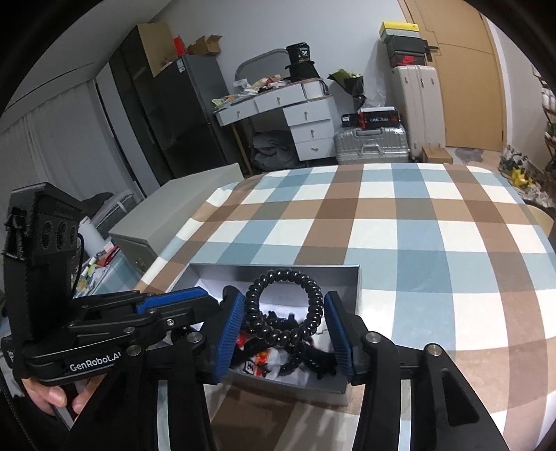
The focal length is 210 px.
[request] i need the depth for pixel (144, 217)
(1) 103 centimetres (2) 25 centimetres (3) 51 centimetres (4) 207 centimetres
[reply] 3
[request] Can you tell how far pixel (233, 265) is from the camera?
(1) 20 centimetres (2) 30 centimetres
[reply] 1
[request] Is distance camera to pixel (379, 153) smaller than 90 centimetres?
(1) No (2) Yes
[reply] 1
[request] I need to know: is pixel (258, 117) nearer the camera than pixel (357, 138) is?
(1) Yes (2) No
[reply] 2
[request] I'd like the distance from the camera to pixel (431, 249).
(1) 74 centimetres (2) 11 centimetres (3) 40 centimetres (4) 21 centimetres
[reply] 4
[request] How far is pixel (144, 217) from pixel (431, 249)?
(1) 136 centimetres (2) 65 centimetres (3) 94 centimetres (4) 45 centimetres
[reply] 2
[request] Need depth of pixel (205, 183) from the camera.
(1) 113 centimetres (2) 53 centimetres (3) 241 centimetres (4) 25 centimetres
[reply] 2
